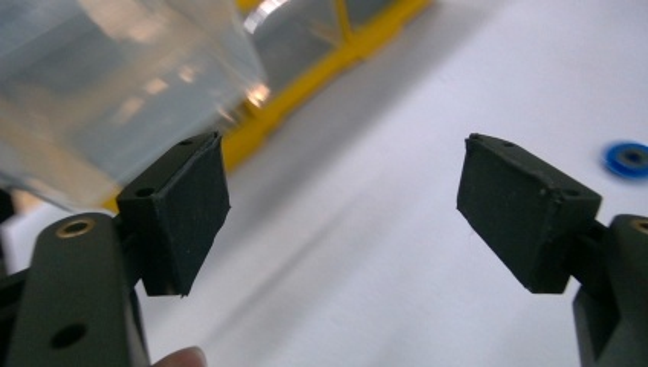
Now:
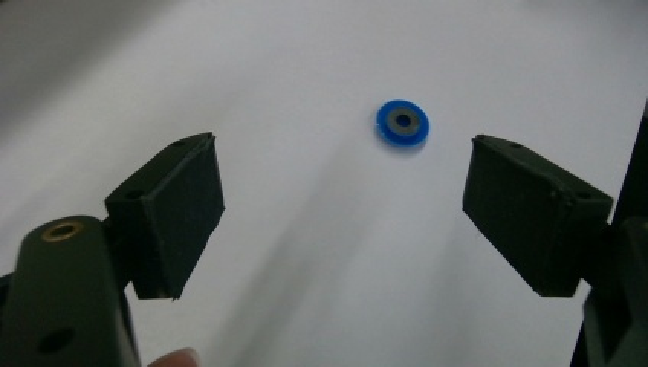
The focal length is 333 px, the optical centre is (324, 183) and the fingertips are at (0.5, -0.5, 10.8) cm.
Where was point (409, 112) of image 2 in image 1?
[639, 152]
